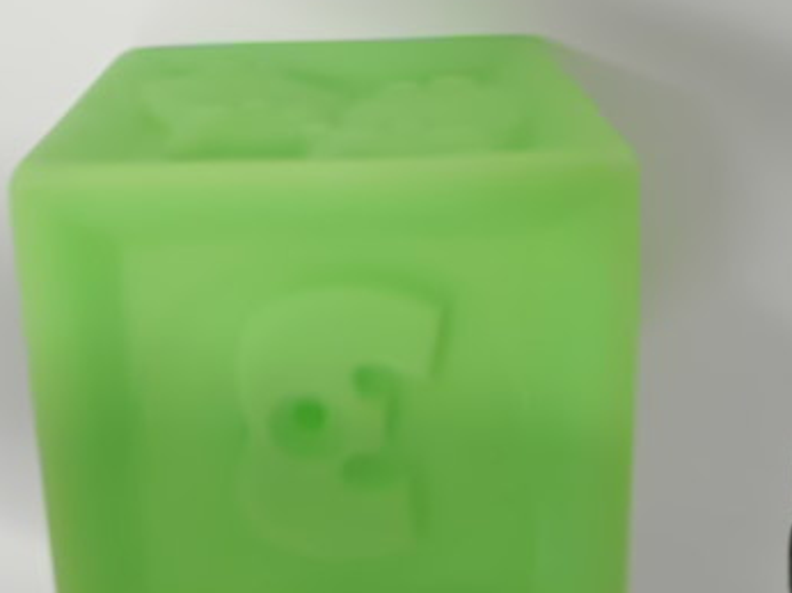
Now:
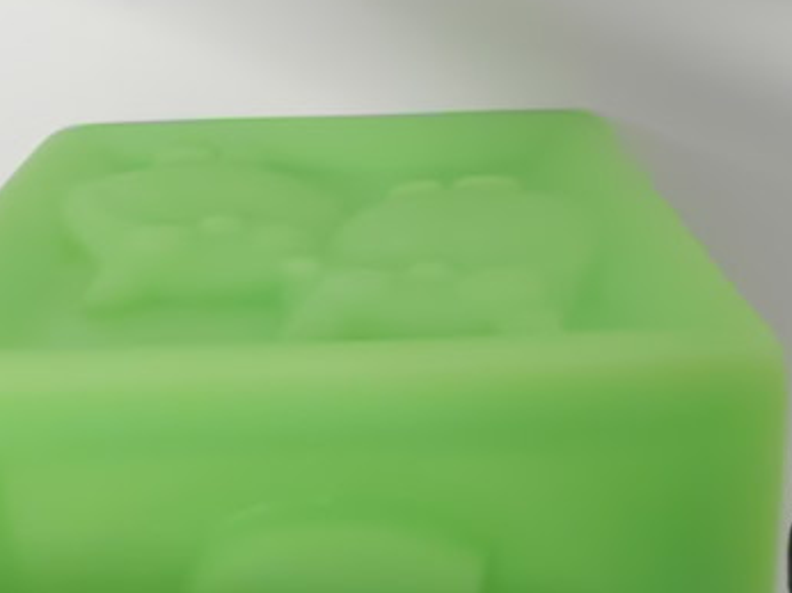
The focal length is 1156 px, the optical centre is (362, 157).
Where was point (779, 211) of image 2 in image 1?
[683, 111]
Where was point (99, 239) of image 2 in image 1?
[176, 107]
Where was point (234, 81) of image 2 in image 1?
[266, 10]
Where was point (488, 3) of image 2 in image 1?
out of view
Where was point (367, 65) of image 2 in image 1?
out of view
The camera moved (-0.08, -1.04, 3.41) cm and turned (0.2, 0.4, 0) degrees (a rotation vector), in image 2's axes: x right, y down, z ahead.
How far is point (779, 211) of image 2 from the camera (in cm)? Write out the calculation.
Match in image 1: (683, 111)
Lens distortion: small
Corrected for the turn = (683, 111) rotated by (-0.2, -0.4, 0) degrees = (674, 115)
Parallax in x = 674 - 779 = -105 px
Pixels from centre = 674 - 362 = 312 px
Depth = (focal length · move right - pixels from centre · move ahead) / parallax = (1156 · (-0.08) - 312 · 3.41) / (-105) = (-92.48 - 1063.92) / (-105) = -1156.4 / (-105) = 11.0 cm
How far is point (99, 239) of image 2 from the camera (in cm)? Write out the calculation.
Match in image 1: (176, 107)
Lens distortion: small
Corrected for the turn = (176, 107) rotated by (-0.2, -0.4, 0) degrees = (168, 111)
Parallax in y = 111 - 239 = -128 px
Pixels from centre = 111 - 157 = -46 px
Depth = (focal length · move down - pixels from centre · move ahead) / parallax = (1156 · (-1.04) - (-46) · 3.41) / (-128) = (-1202.24 - (-156.86)) / (-128) = -1045.38 / (-128) = 8.2 cm
